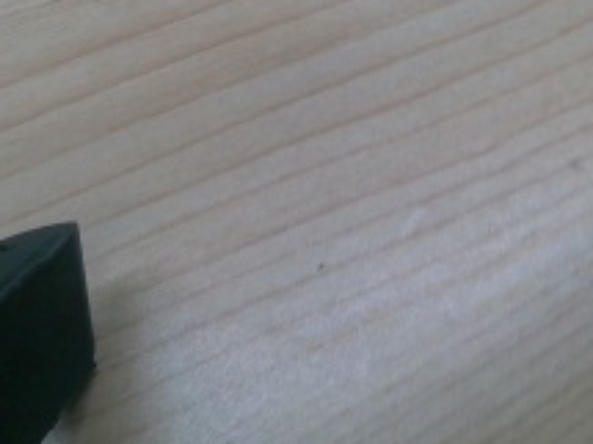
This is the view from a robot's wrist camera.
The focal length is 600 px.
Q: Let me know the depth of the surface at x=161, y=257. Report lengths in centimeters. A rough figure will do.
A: The depth is 10 cm.
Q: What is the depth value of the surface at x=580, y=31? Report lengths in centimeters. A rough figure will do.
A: It's about 12 cm away.
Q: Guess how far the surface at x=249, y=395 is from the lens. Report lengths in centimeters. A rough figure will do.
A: The surface at x=249, y=395 sits about 9 cm away.
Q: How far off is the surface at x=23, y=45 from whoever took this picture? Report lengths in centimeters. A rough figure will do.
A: 13 cm.
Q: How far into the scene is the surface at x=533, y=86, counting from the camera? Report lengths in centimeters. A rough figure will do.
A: Looks like 12 cm.
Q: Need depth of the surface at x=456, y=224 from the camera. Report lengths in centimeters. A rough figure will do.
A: 11 cm, roughly.
